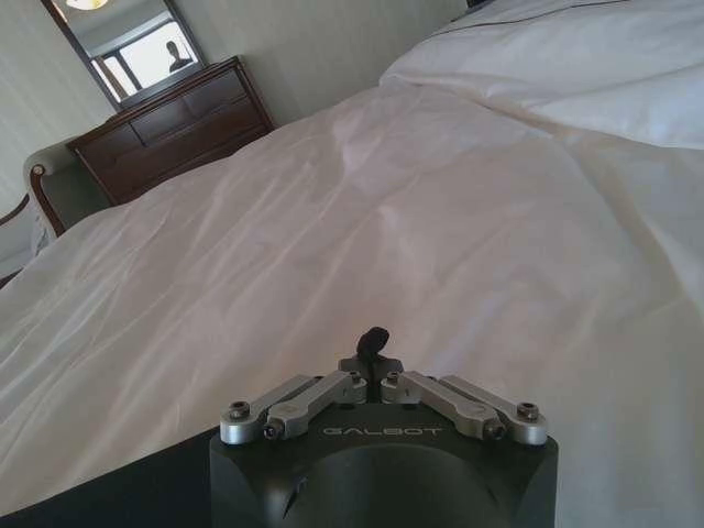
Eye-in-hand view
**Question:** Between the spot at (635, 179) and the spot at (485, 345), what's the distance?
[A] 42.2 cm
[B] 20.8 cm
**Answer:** B

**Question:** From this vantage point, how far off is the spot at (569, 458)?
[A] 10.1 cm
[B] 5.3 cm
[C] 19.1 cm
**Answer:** C

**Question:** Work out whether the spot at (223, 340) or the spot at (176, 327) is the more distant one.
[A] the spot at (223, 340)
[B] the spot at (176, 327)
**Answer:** B

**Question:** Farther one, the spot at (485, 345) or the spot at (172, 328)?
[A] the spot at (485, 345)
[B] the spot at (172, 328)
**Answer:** B

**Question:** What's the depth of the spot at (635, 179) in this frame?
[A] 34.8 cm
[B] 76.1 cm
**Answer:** A

